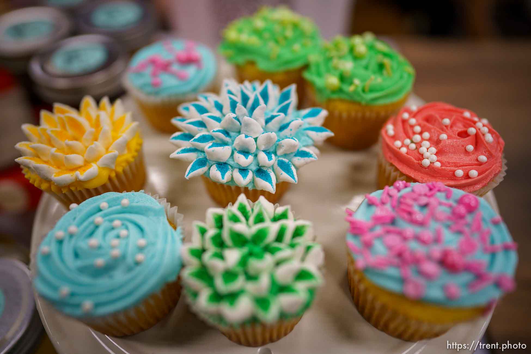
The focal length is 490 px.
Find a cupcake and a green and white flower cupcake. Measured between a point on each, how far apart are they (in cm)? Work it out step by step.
Cupcake: pixel (426, 259), depth ~ 20.0 cm
Green and white flower cupcake: pixel (252, 270), depth ~ 19.9 cm
Difference in the image plane ~ 7.1 cm
Depth difference = 20.0 - 19.9 = 0.1 cm
Straight-line distance = sqrt(difference in the image plane**2 + depth difference**2) = sqrt(7.1**2 + 0.1**2) = 7.1 cm
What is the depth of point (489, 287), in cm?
19.7
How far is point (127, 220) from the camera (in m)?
0.22
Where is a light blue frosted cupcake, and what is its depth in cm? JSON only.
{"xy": [113, 262], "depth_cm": 20.7}
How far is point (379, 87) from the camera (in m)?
0.29
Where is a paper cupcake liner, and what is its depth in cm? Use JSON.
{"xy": [400, 310], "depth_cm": 20.9}
